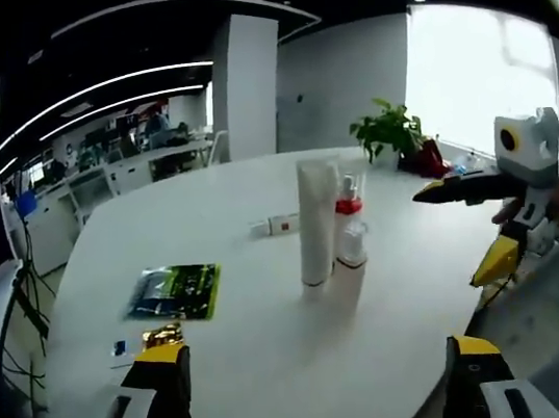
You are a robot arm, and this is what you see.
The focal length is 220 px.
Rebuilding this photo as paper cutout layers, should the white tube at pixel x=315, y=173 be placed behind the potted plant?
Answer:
no
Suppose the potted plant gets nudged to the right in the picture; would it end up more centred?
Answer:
no
